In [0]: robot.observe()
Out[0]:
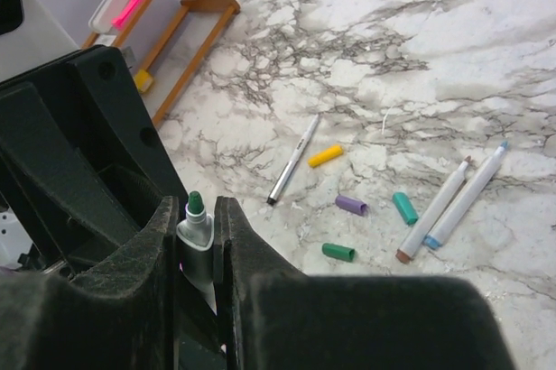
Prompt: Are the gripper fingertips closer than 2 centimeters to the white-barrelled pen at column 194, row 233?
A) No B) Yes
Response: A

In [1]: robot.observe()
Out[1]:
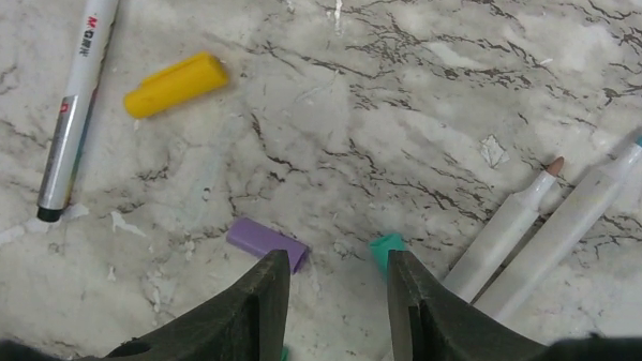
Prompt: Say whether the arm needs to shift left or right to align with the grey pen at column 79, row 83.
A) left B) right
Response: A

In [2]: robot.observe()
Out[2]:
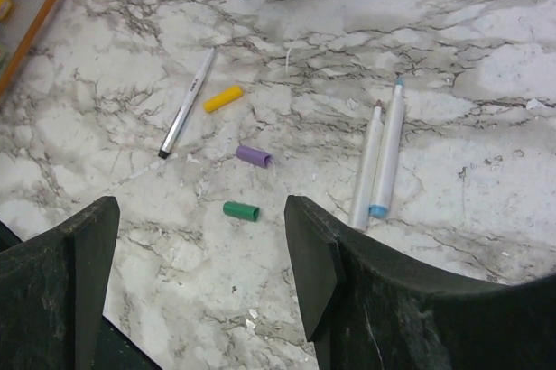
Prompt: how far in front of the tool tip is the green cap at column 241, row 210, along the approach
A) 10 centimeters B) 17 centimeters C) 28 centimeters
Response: A

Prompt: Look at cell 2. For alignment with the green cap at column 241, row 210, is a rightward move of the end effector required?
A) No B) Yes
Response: B

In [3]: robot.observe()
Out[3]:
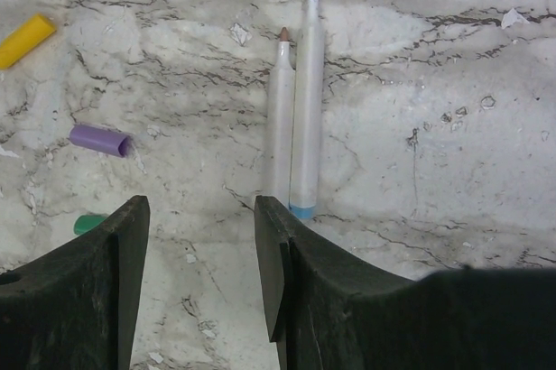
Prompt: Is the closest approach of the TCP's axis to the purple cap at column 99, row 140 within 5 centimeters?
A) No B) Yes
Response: A

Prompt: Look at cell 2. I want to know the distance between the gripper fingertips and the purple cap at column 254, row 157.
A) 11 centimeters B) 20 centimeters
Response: B

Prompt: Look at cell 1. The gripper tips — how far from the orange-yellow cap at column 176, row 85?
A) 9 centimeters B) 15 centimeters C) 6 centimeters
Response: A

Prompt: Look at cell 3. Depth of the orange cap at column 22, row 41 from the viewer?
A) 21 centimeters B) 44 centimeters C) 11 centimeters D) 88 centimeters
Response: A

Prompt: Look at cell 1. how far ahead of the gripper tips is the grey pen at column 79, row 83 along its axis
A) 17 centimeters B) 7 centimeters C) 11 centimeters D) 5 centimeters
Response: B

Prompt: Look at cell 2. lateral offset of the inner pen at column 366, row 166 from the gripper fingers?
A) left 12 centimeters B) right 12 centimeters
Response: B

